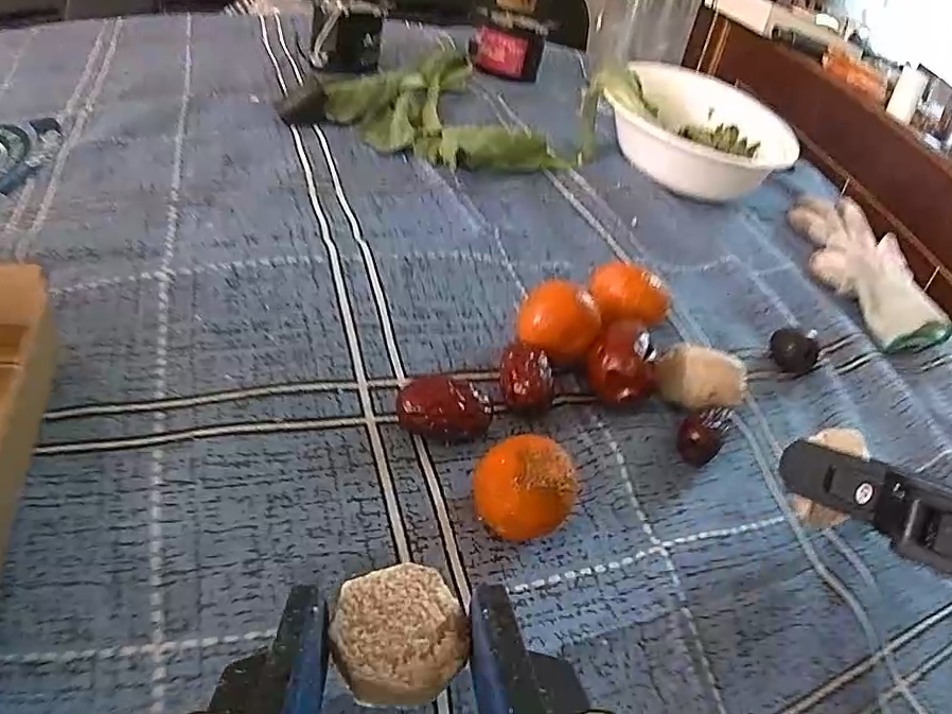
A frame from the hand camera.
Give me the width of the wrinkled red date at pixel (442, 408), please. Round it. about 0.02 metres
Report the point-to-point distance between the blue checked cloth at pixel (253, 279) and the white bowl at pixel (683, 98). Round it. about 0.38 metres
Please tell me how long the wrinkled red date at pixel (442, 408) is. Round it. about 0.03 metres
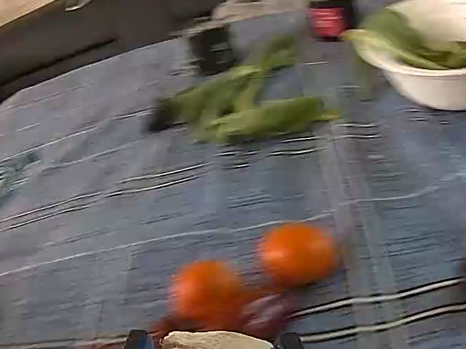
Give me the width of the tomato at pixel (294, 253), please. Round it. about 0.04 metres
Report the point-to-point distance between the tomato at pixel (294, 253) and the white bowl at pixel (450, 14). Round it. about 0.29 metres
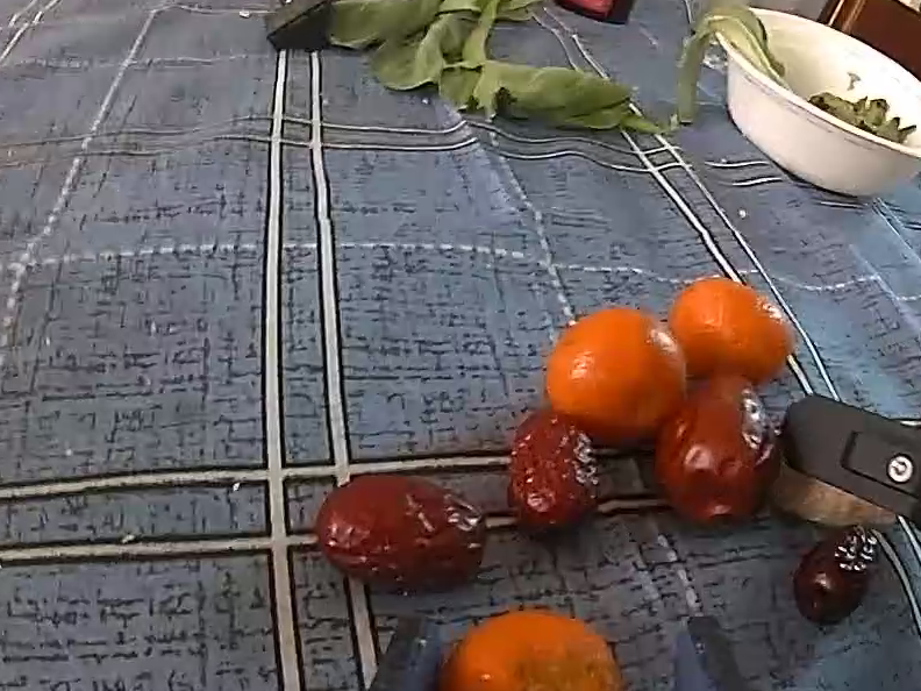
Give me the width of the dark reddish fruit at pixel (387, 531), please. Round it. about 0.02 metres
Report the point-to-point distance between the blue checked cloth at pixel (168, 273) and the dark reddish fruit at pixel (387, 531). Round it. about 0.10 metres
